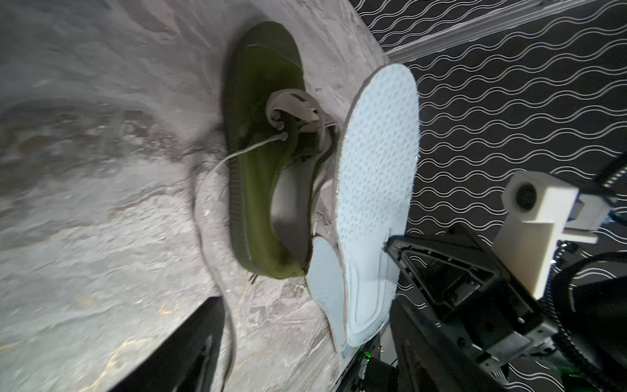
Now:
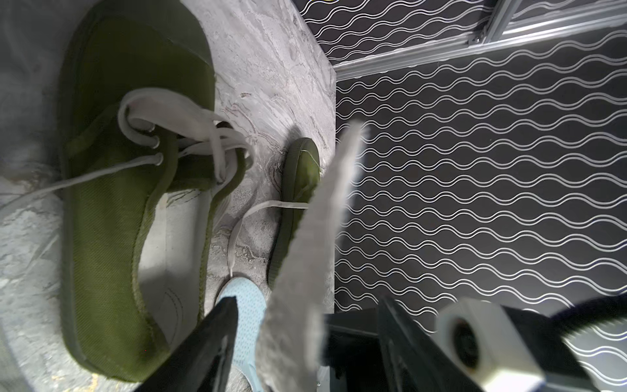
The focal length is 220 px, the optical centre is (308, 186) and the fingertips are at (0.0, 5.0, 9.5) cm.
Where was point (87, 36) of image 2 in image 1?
[241, 62]
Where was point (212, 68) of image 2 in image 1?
[302, 71]
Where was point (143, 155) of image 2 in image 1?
[274, 134]
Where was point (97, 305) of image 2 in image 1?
[255, 227]
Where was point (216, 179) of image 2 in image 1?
[318, 149]
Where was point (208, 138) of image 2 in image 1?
[315, 120]
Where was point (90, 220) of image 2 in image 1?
[249, 175]
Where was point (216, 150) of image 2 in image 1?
[321, 128]
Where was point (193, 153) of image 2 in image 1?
[303, 131]
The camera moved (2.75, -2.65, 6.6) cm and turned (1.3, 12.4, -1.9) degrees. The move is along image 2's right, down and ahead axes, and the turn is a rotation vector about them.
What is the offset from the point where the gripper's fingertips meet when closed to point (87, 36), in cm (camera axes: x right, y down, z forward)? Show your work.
Match in image 1: (241, 62)
Lens distortion: small
Corrected for the turn = (241, 62) rotated by (-1.3, -12.4, 1.9) degrees = (190, 54)
Disparity in x = 190 - 87 = 103 px
Pixels from centre = 190 - 308 = -118 px
Depth = (focal length * move right - pixels from centre * move ahead) / disparity = (220 * 2.75 - (-118) * 6.6) / 103 = (605 - (-778.8)) / 103 = 1383.8 / 103 = 13.4 cm
Right of the camera ≈ -13.6 cm
Down from the camera ≈ -8.6 cm
From the fingertips = (right, down, depth) - fingertips = (-13.6, -8.6, 13.4) - (0.0, 5.0, 9.5) = (-13.6, -13.6, 3.9) cm
Between the fingers? no
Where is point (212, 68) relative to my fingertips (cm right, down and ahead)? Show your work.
Match in image 1: (302, 71)
Lens distortion: small
Corrected for the turn = (302, 71) rotated by (-1.3, -12.4, 1.9) degrees = (258, 73)
Disparity in x = 258 - 212 = 46 px
Pixels from centre = 258 - 308 = -50 px
Depth = (focal length * move right - pixels from centre * move ahead) / disparity = (220 * 2.75 - (-50) * 6.6) / 46 = (605 - (-330)) / 46 = 935 / 46 = 20.3 cm
Right of the camera ≈ -8.9 cm
Down from the camera ≈ -10.2 cm
From the fingertips = (right, down, depth) - fingertips = (-8.9, -10.2, 20.3) - (0.0, 5.0, 9.5) = (-8.9, -15.2, 10.8) cm
Between the fingers? no
